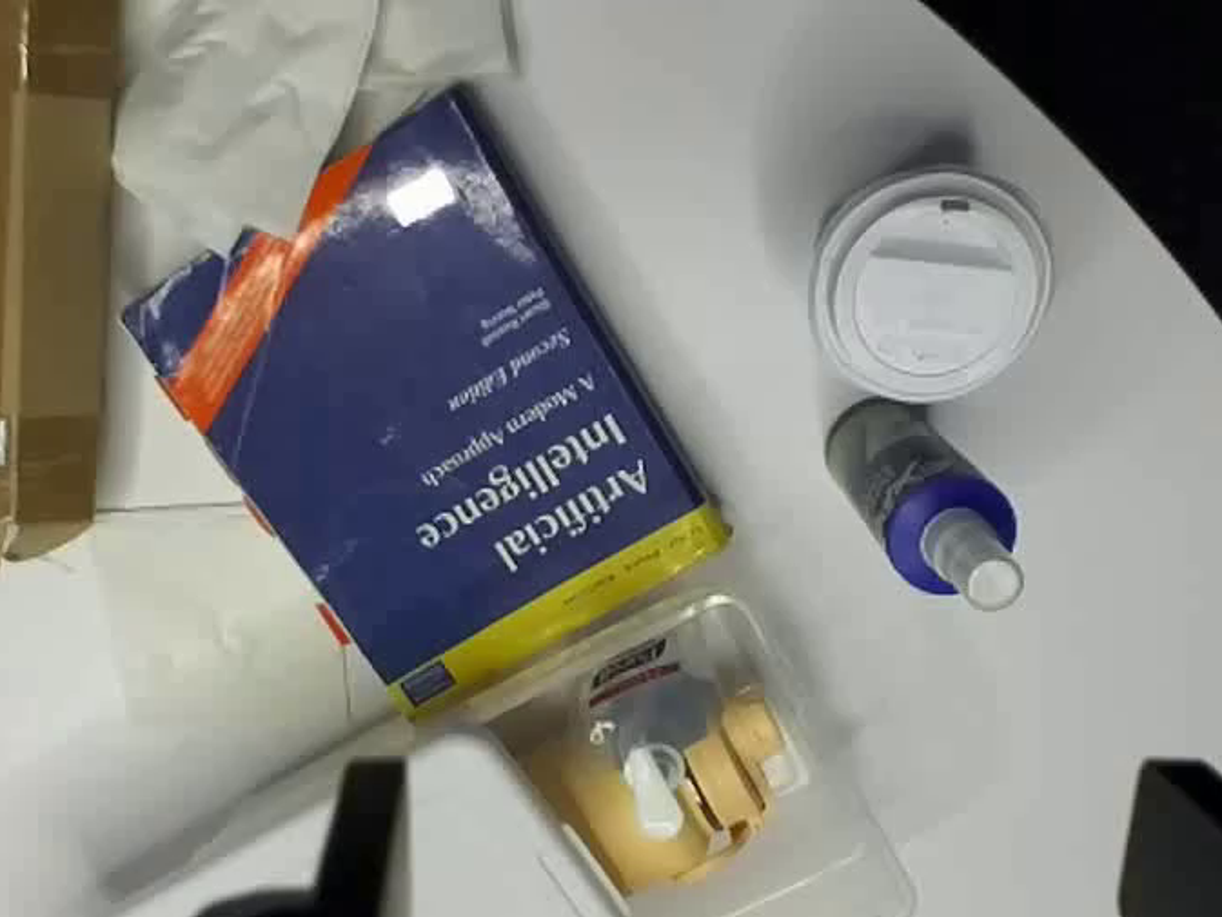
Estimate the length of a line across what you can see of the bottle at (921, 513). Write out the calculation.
Real size: about 4.7 cm
Edges: (886, 549), (970, 464)
Apparent size = sqrt((970 - 886)^2 + (549 - 464)^2) = 120 px
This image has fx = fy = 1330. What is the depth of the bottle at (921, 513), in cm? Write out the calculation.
Depth = focal length * real size / apparent size = 1330 * 4.7 / 120 = 52.1 cm
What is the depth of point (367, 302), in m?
0.593
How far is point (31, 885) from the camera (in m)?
0.784
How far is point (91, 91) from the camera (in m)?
0.568
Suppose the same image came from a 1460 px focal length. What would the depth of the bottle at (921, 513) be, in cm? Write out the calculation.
Depth = focal length * real size / apparent size = 1460 * 4.7 / 120 = 57.2 cm
